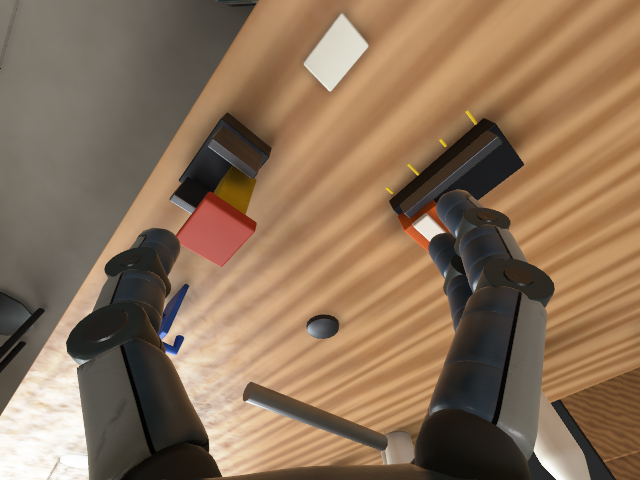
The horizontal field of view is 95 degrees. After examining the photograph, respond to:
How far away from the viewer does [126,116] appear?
1094mm

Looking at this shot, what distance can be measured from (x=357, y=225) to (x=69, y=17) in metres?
1.197

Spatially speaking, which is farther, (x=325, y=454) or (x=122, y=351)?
(x=325, y=454)

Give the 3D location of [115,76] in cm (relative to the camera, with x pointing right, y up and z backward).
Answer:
(-71.1, 56.8, -101.9)

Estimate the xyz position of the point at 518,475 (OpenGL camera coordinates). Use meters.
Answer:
(0.027, -0.032, -0.040)

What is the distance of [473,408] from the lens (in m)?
0.046

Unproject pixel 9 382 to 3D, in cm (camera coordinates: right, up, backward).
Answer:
(-216.1, -99.2, -204.0)

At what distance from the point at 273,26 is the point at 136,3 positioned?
0.983 metres

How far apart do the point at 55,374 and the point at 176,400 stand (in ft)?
2.451

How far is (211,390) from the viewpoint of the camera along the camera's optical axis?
0.634 meters

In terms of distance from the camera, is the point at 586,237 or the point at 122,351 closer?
the point at 122,351

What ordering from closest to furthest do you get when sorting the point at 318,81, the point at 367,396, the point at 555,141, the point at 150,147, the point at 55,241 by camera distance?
the point at 318,81 < the point at 555,141 < the point at 367,396 < the point at 150,147 < the point at 55,241

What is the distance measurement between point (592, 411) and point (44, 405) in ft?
7.199

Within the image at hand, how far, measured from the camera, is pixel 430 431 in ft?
0.151

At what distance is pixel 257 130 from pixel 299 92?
0.061 meters

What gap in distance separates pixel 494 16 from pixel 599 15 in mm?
102

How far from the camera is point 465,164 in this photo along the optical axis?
31.0 centimetres

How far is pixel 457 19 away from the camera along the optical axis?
27.7 centimetres

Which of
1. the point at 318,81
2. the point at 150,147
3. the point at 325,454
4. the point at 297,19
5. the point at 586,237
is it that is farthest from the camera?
the point at 150,147

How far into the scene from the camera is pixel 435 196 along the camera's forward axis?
331mm

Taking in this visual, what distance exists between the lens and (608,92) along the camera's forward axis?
32.1 cm

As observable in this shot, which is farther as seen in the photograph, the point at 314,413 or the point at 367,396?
the point at 367,396

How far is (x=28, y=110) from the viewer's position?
3.504ft
